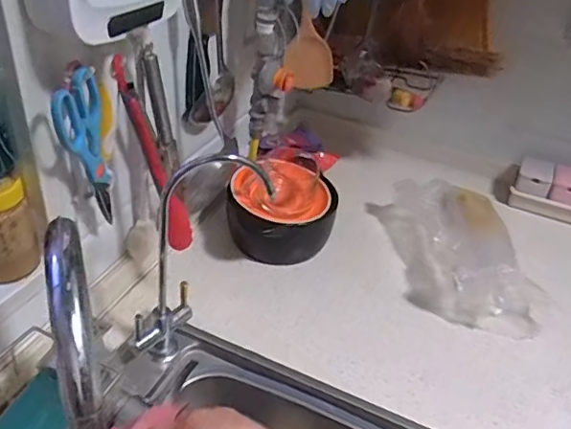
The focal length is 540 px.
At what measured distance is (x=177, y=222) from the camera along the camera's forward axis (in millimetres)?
674

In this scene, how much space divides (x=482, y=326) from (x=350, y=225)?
0.282 m

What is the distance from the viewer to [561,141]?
3.419 ft

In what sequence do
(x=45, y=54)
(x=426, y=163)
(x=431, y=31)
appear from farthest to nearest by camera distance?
1. (x=426, y=163)
2. (x=431, y=31)
3. (x=45, y=54)

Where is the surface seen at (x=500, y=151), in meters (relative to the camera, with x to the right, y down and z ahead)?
(0.462, -0.135, 1.153)

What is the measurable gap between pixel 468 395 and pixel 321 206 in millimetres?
348

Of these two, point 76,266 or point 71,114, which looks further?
point 71,114

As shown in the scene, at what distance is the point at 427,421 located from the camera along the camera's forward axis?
63.3 cm

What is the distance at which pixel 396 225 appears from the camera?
3.138ft

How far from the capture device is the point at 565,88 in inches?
41.05

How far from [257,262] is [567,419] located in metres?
0.467

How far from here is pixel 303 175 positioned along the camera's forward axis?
34.78 inches

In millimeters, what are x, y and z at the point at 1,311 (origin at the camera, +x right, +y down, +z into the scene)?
(-301, 103, 569)

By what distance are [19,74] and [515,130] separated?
89.3 cm

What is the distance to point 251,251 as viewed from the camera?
2.813ft

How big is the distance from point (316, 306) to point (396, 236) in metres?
0.230

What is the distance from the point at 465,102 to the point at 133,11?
70.6 cm

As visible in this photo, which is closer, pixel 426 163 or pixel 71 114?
pixel 71 114

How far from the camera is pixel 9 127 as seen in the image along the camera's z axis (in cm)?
53.7

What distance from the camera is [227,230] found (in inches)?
33.48

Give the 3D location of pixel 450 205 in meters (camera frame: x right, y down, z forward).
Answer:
(0.272, -0.015, 0.884)

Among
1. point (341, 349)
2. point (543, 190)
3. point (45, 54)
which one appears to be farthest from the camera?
point (543, 190)

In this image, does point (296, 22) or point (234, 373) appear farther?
point (296, 22)
